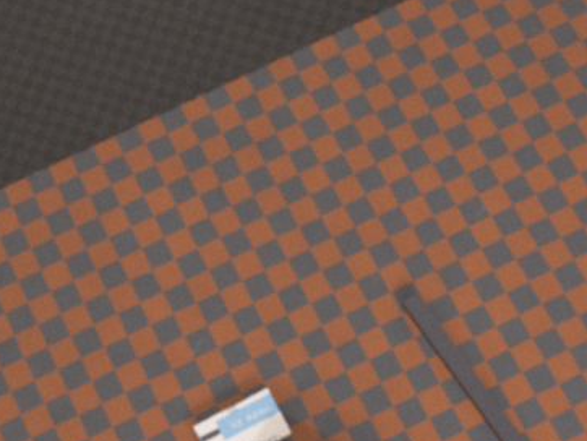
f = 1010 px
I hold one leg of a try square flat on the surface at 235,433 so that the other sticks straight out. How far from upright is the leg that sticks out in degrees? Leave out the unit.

0

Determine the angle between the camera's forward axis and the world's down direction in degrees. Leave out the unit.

18

